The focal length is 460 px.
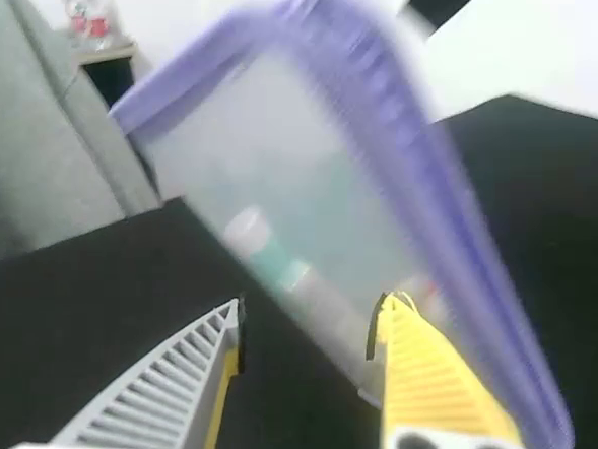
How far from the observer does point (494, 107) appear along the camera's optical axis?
2.425 feet

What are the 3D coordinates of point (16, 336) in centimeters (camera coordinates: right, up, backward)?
(-22.0, -8.8, -35.7)

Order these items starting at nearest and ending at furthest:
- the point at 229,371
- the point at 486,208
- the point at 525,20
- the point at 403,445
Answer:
the point at 403,445 → the point at 229,371 → the point at 486,208 → the point at 525,20

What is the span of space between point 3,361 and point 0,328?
41 millimetres

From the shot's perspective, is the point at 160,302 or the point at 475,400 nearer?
the point at 475,400

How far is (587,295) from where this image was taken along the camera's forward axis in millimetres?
362

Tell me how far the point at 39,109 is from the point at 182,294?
369 mm

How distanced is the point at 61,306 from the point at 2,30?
1.246 feet

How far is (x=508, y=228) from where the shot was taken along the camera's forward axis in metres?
0.449

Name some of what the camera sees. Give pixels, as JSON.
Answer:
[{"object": "pale tube", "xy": [269, 260]}]

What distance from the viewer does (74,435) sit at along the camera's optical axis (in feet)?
0.252

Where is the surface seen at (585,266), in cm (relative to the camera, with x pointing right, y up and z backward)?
(23.9, -3.5, -39.3)

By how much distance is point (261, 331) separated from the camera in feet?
1.145

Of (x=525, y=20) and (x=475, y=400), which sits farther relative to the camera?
(x=525, y=20)

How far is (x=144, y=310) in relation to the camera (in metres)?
0.376

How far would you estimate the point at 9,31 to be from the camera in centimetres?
55.8

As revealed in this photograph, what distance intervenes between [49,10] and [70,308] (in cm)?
163.7

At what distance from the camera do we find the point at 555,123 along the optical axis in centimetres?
66.7
